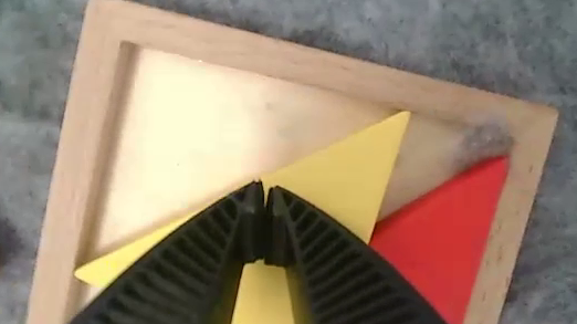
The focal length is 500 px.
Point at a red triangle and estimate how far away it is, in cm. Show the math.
Location: (434, 238)
Edges: (388, 217), (484, 246)
Size in the image = sqrt((484 - 388)^2 + (246 - 217)^2) = 100 px
Real size ≈ 2.5 cm
Depth = focal length * real size / size in the image = 500 * 2.5 / 100 = 12.5 cm
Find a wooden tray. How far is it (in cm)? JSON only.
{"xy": [185, 107], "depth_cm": 13.1}
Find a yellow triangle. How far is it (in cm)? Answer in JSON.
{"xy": [344, 177], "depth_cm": 12.8}
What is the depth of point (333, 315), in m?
0.09
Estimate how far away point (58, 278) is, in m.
0.13
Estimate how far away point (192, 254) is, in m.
0.10
